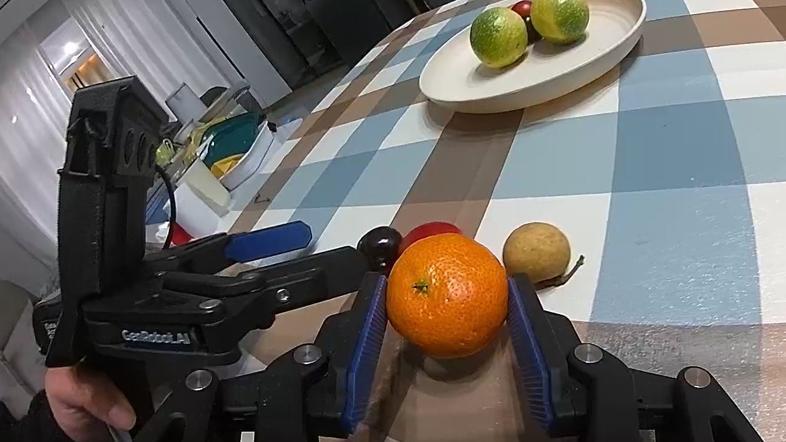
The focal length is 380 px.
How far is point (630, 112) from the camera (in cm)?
19.2
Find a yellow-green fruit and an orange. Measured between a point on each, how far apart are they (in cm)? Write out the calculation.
Yellow-green fruit: at (558, 13), depth ≈ 25.0 cm
Orange: at (446, 283), depth ≈ 10.7 cm
Offset in the image plane ≈ 18.1 cm
Depth offset = 25.0 - 10.7 = 14.3 cm
Total distance = √(offset in the image plane² + depth offset²) = √(18.1² + 14.3²) = 23.1 cm
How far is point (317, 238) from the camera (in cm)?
26.2
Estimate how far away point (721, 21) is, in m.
0.206
